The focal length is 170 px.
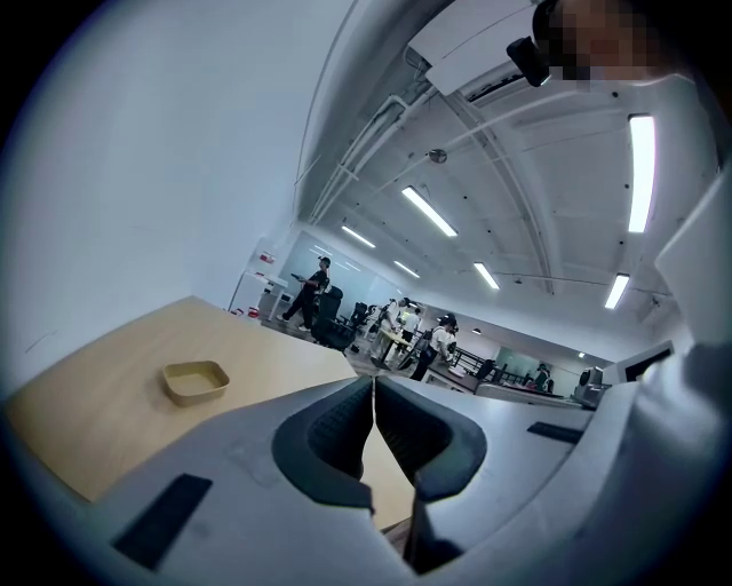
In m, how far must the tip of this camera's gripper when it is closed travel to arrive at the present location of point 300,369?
0.71

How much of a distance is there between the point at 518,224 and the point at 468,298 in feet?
8.64

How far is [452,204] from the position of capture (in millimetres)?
2802

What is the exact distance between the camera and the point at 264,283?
181.3 centimetres

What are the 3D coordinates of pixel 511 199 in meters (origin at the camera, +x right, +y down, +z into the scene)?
(1.964, -1.272, 1.782)

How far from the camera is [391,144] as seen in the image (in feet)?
7.07

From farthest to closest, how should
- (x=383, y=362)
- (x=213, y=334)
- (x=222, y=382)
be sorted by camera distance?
1. (x=383, y=362)
2. (x=213, y=334)
3. (x=222, y=382)

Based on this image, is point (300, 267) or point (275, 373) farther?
point (300, 267)

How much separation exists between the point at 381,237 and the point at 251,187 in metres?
4.45

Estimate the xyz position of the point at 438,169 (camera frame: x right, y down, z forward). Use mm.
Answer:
(1094, -1901, 2233)

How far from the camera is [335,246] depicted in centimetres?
481.3

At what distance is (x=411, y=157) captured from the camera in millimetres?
2243

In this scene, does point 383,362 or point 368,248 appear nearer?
point 383,362

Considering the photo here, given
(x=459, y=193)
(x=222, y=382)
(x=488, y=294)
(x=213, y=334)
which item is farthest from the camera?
(x=488, y=294)

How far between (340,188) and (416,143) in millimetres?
1356

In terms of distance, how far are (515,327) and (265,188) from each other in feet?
17.44

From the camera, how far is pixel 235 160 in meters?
0.50

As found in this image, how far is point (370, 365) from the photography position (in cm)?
312.1

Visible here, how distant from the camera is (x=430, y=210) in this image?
222.2 centimetres

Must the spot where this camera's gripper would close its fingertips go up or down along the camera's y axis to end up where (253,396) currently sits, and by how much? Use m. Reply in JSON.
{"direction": "down", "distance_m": 0.244}

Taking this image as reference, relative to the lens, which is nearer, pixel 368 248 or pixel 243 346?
pixel 243 346

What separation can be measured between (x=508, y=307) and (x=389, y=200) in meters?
4.03

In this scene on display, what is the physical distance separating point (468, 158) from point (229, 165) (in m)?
2.62

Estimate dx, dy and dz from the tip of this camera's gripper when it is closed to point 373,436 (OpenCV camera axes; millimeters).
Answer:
(10, 416, 357)

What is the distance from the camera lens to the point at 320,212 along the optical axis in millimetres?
3836

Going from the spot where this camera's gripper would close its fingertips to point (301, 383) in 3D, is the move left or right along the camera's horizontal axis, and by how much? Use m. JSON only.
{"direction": "left", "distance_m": 0.260}

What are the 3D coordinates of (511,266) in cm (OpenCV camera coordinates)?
(339.6, -62.9, 336.3)
